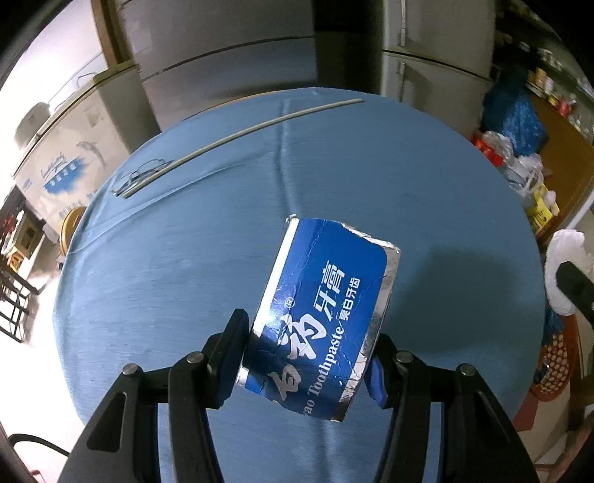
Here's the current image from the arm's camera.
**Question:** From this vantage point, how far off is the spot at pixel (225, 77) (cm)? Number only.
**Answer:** 52.4

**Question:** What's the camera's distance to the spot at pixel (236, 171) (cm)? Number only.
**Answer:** 31.9

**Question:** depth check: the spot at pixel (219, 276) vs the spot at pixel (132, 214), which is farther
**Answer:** spot at pixel (132, 214)

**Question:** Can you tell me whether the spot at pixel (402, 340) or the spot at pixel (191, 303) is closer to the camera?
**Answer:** spot at pixel (402, 340)

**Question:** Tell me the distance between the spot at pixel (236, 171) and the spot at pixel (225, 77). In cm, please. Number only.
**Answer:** 49.0

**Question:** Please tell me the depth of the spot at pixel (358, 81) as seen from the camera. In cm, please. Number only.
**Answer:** 85.4

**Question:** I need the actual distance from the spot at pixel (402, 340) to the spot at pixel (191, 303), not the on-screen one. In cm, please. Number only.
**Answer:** 20.3

